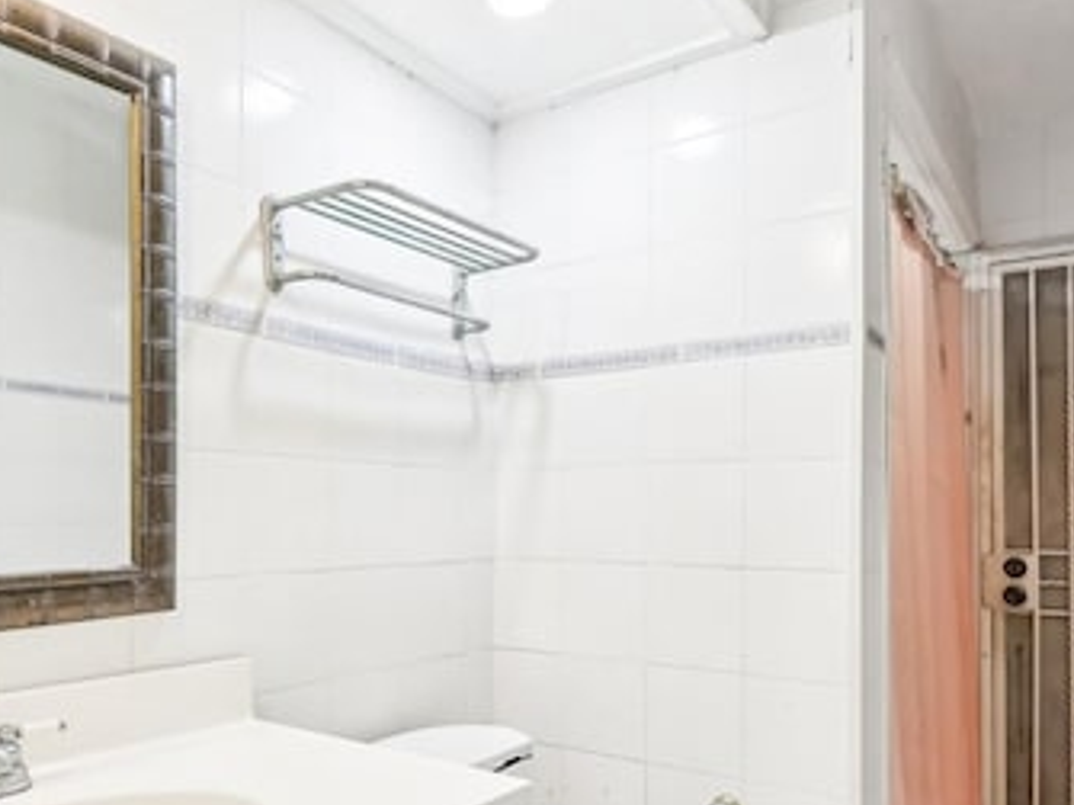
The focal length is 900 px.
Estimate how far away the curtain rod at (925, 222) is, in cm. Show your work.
Edges: (888, 163), (967, 258)
True size ≈ 29.3 cm
Size in pixels = √((967 − 888)² + (258 − 163)²) = 124 px
Distance = focal length × true size ÷ size in pixels = 900 × 29.3 ÷ 124 = 212.7 cm
